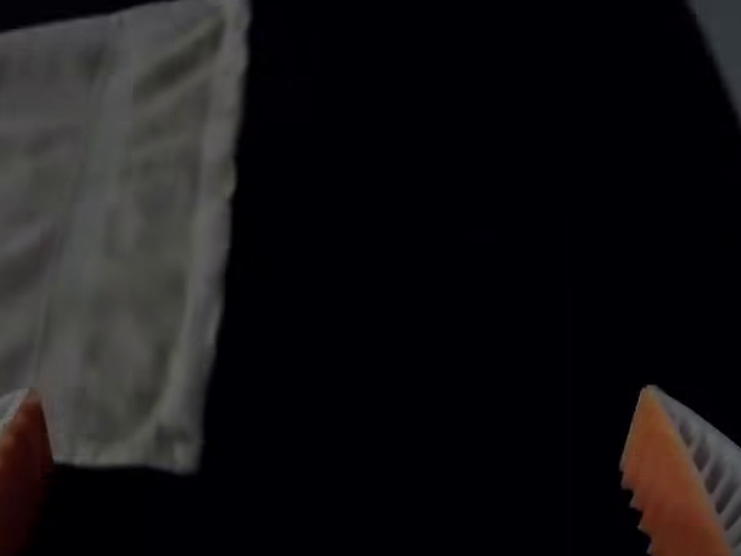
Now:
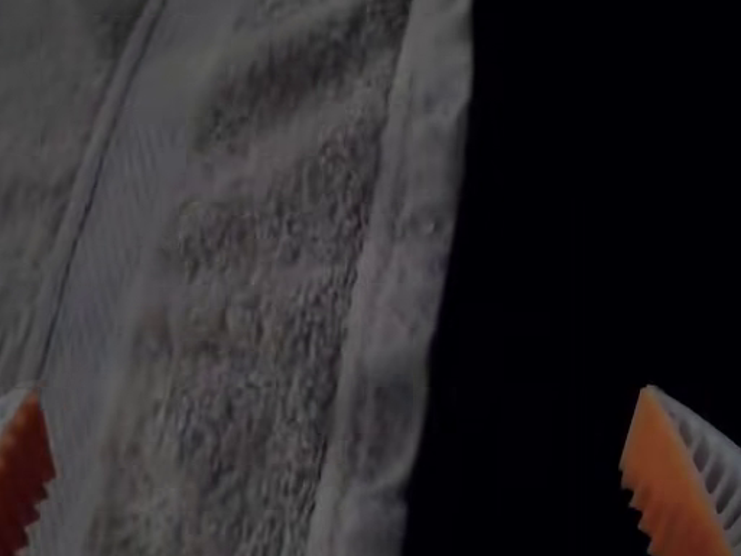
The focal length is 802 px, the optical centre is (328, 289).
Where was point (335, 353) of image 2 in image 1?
[195, 166]
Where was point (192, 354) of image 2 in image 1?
[136, 179]
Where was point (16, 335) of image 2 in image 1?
[54, 191]
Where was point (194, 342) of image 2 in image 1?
[136, 174]
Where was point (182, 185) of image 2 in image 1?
[125, 120]
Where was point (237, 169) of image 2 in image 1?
[149, 110]
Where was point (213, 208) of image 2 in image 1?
[140, 126]
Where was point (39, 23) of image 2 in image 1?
[45, 67]
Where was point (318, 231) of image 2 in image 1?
[185, 125]
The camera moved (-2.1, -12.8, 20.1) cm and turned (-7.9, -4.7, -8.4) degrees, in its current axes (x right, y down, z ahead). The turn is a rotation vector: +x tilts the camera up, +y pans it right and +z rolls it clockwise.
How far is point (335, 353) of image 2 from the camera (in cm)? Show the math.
Match in image 1: (195, 166)
Lens distortion: small
Without the rotation = (195, 166) rotated by (7.9, 4.7, 8.4) degrees = (286, 38)
Parallax in y = 38 − 353 = -315 px
Pixels from centre = 38 − 289 = -251 px
Depth = (focal length × move down − pixels from centre × move ahead) / parallax = (802 × (-12.8) − (-251) × 20.1) / (-315) = (-10265.6 − (-5045.1)) / (-315) = -5220.5 / (-315) = 16.6 cm
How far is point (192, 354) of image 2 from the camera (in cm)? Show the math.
Match in image 1: (136, 179)
Lens distortion: too large to triangulate
Estimated depth ≈ 16.5 cm
